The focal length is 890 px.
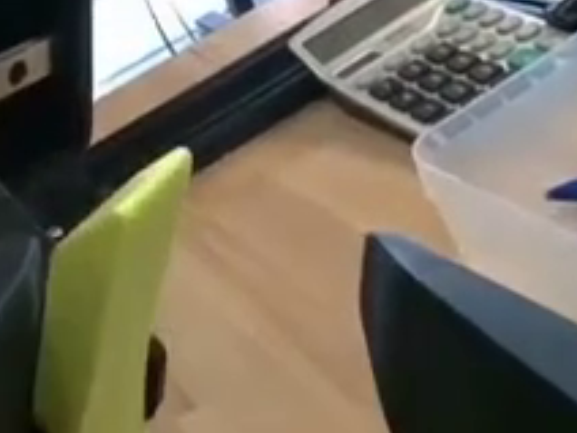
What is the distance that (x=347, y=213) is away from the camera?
0.49m

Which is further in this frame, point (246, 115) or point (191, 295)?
point (246, 115)

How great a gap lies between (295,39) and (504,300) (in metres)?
0.51

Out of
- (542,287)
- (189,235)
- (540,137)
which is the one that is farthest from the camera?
(189,235)

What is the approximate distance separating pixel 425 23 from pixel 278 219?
6.81 inches

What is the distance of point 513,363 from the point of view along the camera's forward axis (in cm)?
7.9

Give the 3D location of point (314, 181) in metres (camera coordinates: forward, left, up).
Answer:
(0.519, -0.013, 0.021)

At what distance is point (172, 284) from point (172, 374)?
0.221 feet

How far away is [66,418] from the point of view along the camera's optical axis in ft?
0.34

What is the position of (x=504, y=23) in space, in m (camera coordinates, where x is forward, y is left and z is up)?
(0.551, -0.127, 0.117)

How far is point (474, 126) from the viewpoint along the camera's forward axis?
1.364 ft

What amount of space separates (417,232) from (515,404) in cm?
38.1

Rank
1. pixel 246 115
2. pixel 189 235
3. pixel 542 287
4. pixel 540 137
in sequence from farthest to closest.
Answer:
1. pixel 246 115
2. pixel 189 235
3. pixel 540 137
4. pixel 542 287

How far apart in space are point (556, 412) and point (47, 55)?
0.13 metres

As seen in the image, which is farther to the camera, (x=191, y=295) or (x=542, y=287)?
(x=191, y=295)

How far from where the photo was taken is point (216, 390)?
0.41 meters

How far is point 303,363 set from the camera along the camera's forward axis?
408 mm

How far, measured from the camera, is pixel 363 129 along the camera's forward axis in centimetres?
55.0

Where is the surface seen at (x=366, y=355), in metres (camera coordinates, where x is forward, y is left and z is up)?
(0.403, -0.031, -0.059)

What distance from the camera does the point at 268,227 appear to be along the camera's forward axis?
19.61 inches

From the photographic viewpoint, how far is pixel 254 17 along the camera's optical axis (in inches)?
27.14

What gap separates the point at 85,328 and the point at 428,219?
372mm
